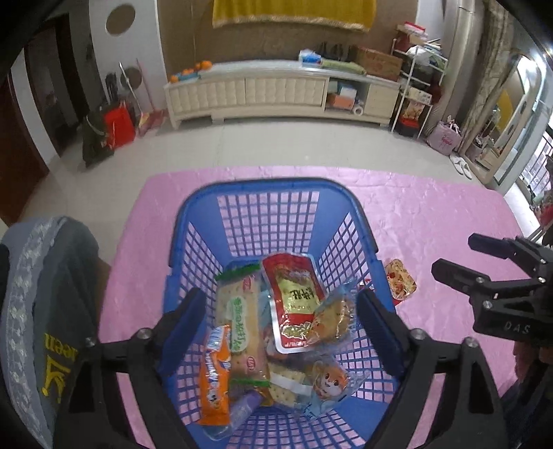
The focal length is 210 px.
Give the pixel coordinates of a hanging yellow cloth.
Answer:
[294,12]

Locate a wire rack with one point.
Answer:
(414, 82)

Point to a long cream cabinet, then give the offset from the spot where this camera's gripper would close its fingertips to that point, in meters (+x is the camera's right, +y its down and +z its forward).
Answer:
(276,93), offset (-0.023, -0.974, 1.083)

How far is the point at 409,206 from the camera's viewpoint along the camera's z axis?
1.237 ft

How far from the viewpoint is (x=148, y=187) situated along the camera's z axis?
1.259ft

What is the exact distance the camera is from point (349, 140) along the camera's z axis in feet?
4.219

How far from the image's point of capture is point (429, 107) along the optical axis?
1.173 m

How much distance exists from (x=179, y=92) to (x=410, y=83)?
1.663 metres

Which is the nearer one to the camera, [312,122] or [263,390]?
[263,390]

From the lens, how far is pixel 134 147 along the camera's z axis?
4.063ft

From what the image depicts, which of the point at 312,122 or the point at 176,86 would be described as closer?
the point at 176,86

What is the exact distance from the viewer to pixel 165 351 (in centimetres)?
6.1

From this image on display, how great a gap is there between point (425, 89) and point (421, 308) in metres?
1.718

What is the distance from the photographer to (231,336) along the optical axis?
0.193m

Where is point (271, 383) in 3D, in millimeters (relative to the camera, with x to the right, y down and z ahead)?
(-9, 159, 181)

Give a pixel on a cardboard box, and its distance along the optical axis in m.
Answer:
(378,62), 1.033 m

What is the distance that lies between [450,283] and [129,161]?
1654mm

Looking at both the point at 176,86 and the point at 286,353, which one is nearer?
the point at 286,353

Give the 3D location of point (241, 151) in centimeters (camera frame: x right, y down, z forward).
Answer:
(-22.8, -47.1, 116.4)

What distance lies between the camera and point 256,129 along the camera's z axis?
4.293 ft

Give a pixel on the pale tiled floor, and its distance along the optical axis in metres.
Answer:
(276,145), 1.206 metres

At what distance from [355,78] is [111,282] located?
1.627 metres
